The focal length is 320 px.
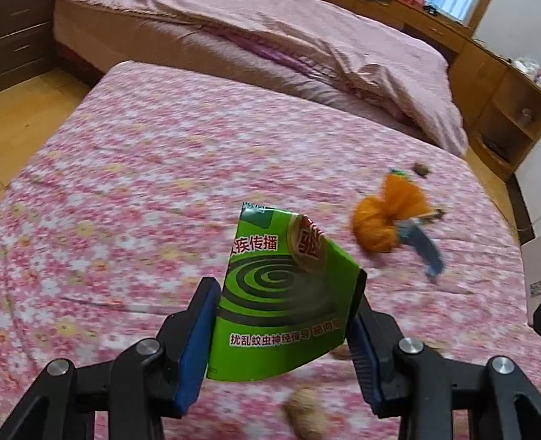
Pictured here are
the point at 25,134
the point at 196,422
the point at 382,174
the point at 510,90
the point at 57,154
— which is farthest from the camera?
the point at 510,90

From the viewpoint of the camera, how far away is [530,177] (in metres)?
1.666

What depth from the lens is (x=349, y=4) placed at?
8.220ft

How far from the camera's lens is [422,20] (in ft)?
7.547

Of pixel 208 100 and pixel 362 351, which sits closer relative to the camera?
pixel 362 351

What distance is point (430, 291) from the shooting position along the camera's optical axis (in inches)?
9.52

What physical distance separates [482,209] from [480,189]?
61 mm

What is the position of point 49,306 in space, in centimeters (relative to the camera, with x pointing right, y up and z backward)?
(-13.0, -5.2, -15.0)

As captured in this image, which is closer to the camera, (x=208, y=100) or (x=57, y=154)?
(x=57, y=154)

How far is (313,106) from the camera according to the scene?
1.360ft

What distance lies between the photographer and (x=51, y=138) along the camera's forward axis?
0.781 ft

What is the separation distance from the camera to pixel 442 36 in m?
2.289

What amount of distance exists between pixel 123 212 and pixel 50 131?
3.772ft

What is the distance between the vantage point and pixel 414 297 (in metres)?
0.232

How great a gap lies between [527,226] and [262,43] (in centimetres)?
180.9

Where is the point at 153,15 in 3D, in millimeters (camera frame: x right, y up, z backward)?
(-418, 699, -889)

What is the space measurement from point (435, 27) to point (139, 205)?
3.163m

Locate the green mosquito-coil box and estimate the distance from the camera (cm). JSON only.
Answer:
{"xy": [283, 302], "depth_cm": 10.6}
